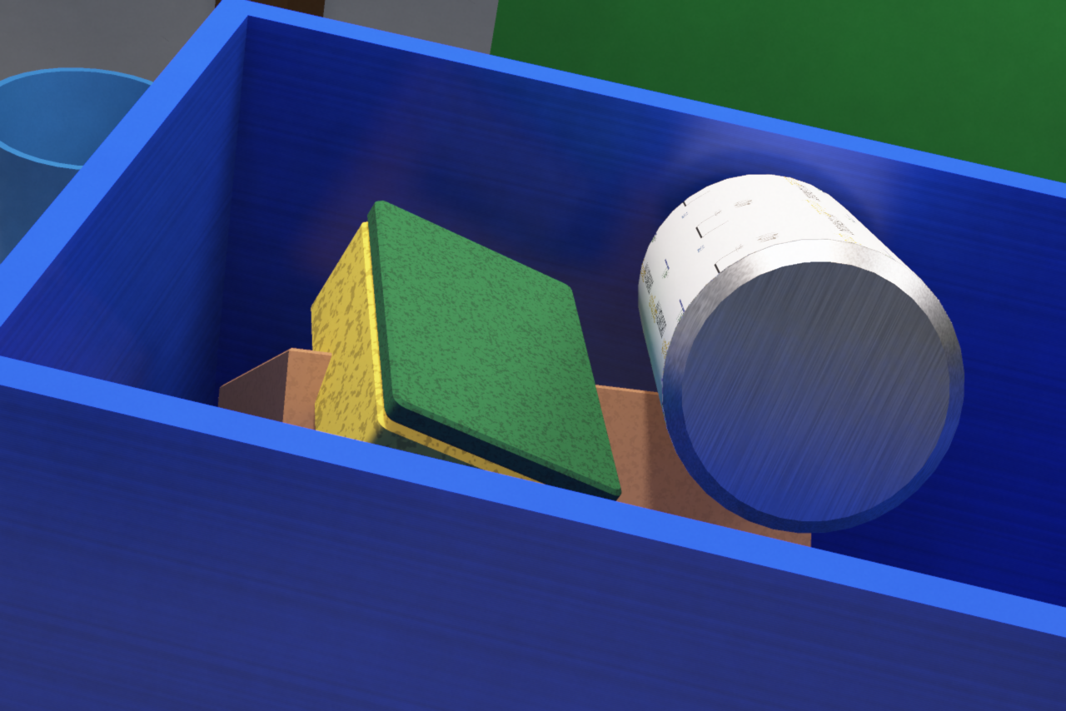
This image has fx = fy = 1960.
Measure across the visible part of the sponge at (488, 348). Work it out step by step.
Actual size ≈ 7.8 cm
Endpoints: (311, 306), (592, 373)
Size in the image = sqrt((592 - 311)^2 + (373 - 306)^2) = 289 px
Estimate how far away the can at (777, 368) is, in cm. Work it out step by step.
Actual size ≈ 6.5 cm
Endpoints: (685, 467), (889, 250)
Size in the image = sqrt((889 - 685)^2 + (467 - 250)^2) = 298 px
Distance from the camera = focal length * actual size / size in the image = 1960 * 6.5 / 298 = 42.8 cm
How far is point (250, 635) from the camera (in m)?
0.40
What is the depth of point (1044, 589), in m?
0.60
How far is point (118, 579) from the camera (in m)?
0.40
